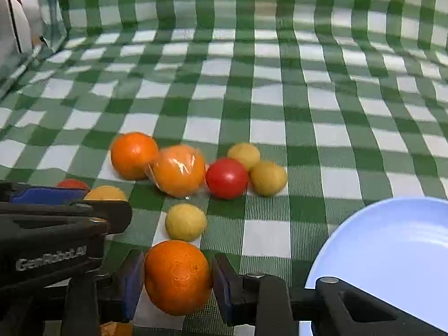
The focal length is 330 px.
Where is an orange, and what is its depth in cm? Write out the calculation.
Pixel: (177, 275)
Edges: (177, 240), (178, 315)
Span in the image = √((178 − 177)² + (315 − 240)²) = 75 px
Real span ≈ 3.2 cm
Depth = focal length × real span ÷ span in the image = 330 × 3.2 ÷ 75 = 14.1 cm
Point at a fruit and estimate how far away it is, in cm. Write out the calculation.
Pixel: (133, 150)
Edges: (120, 175), (143, 134)
Span in the image = √((143 − 120)² + (175 − 134)²) = 47 px
Real span ≈ 3.7 cm
Depth = focal length × real span ÷ span in the image = 330 × 3.7 ÷ 47 = 26.0 cm
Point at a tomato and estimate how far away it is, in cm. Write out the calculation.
Pixel: (227, 177)
Edges: (218, 159), (235, 197)
Span in the image = √((235 − 218)² + (197 − 159)²) = 42 px
Real span ≈ 3.0 cm
Depth = focal length × real span ÷ span in the image = 330 × 3.0 ÷ 42 = 23.6 cm
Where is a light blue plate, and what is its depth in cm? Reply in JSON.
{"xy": [430, 257], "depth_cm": 18.1}
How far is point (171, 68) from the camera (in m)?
0.39
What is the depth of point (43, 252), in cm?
9.6
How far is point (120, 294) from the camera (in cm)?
9.3
